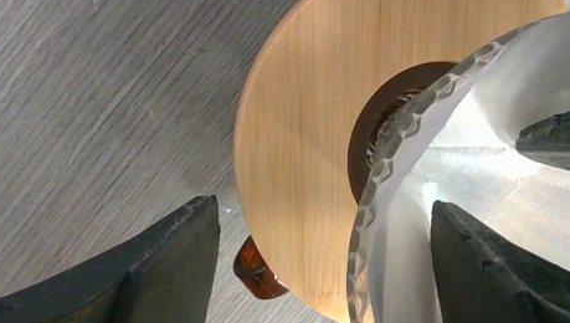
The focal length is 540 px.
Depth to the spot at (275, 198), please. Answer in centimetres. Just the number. 15.2
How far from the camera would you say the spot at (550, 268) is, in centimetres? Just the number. 9.2
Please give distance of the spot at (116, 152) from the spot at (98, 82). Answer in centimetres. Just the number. 3.0
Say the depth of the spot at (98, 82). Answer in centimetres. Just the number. 22.7
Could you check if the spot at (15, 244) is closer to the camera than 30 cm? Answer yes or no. Yes.
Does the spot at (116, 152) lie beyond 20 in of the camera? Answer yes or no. No.
